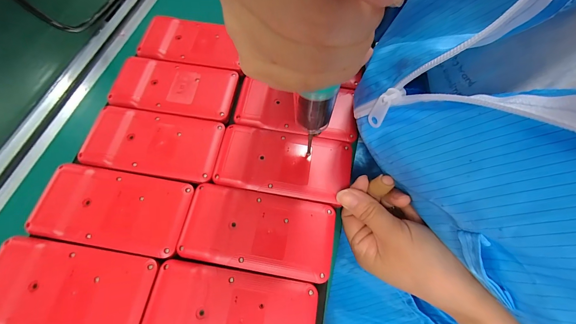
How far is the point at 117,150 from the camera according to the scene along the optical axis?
0.238 metres

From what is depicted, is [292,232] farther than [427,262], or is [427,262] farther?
[292,232]

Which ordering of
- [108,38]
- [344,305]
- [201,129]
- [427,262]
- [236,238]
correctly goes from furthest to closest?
[108,38]
[344,305]
[201,129]
[236,238]
[427,262]

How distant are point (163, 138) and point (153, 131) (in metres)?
0.012

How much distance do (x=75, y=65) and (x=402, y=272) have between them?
40.3 centimetres

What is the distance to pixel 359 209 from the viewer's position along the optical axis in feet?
0.712

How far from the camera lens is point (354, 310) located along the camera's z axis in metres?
0.277

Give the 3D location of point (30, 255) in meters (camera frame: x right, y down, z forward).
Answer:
(-0.194, 0.071, 0.201)

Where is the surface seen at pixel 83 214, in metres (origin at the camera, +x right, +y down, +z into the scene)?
(-0.164, 0.042, 0.214)

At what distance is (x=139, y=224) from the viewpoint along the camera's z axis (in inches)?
8.41

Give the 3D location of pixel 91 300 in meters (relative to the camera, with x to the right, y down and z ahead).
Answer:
(-0.139, 0.098, 0.189)

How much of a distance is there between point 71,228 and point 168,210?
7.3cm

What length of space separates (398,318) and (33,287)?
0.298 meters

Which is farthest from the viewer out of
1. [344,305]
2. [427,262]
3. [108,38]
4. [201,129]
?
[108,38]

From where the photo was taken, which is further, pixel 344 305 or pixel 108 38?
pixel 108 38

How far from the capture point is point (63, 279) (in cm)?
19.5

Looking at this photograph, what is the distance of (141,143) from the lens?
243 mm

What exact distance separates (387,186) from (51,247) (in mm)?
265

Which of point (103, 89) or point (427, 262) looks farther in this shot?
point (103, 89)

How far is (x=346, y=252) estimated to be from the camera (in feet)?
0.933

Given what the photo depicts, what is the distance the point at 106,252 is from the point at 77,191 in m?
0.061

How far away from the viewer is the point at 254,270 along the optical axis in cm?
20.4

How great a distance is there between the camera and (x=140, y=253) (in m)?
0.206
